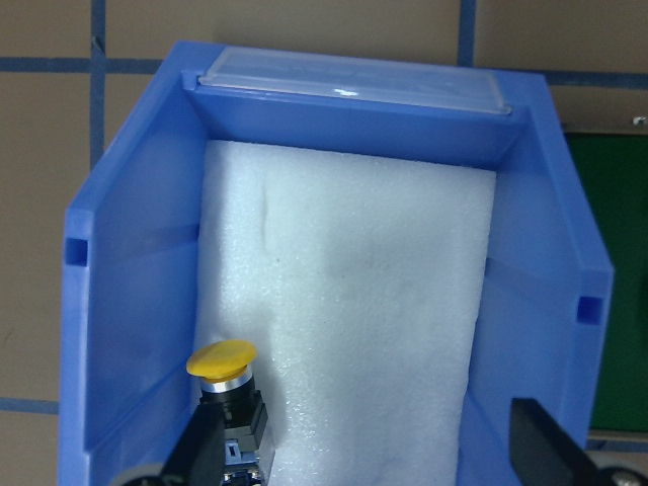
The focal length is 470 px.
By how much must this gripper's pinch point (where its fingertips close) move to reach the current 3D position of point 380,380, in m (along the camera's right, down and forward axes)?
(0.020, 0.024, 0.124)

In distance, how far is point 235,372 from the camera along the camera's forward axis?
255 mm

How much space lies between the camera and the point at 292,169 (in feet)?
0.911

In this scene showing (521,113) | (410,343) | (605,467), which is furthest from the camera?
(410,343)

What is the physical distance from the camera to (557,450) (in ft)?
0.379

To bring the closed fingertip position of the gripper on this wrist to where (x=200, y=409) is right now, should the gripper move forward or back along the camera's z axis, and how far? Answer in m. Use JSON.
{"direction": "back", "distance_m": 0.022}

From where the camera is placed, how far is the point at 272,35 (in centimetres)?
30.3

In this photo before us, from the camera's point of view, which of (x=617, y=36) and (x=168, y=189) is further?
(x=617, y=36)

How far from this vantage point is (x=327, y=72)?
24.3 cm

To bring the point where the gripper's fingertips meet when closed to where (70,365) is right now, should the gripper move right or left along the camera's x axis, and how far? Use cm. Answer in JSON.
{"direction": "left", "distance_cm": 11.4}

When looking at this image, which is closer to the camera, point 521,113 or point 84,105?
point 521,113

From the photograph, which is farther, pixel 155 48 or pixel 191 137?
pixel 155 48

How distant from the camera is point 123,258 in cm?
20.3

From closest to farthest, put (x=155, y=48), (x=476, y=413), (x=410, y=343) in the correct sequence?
(x=476, y=413) < (x=410, y=343) < (x=155, y=48)

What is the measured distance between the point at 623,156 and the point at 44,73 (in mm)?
352

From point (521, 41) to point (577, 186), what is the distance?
144 millimetres

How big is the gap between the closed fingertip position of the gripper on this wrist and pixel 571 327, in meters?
0.082

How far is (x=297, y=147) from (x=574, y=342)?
0.180 m

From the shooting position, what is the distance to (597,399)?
0.235m

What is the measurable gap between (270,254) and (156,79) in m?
0.113

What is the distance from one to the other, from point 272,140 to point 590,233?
0.571 feet

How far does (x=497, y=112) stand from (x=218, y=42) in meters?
0.184

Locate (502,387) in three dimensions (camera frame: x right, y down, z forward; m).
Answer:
(0.086, 0.069, 0.229)

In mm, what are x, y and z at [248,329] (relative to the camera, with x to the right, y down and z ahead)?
(-48, 52, 287)

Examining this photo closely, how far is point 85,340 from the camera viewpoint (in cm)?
18.4

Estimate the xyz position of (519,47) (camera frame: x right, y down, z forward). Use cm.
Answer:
(12.1, -12.4, 29.4)

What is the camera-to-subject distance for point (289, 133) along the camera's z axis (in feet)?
0.875
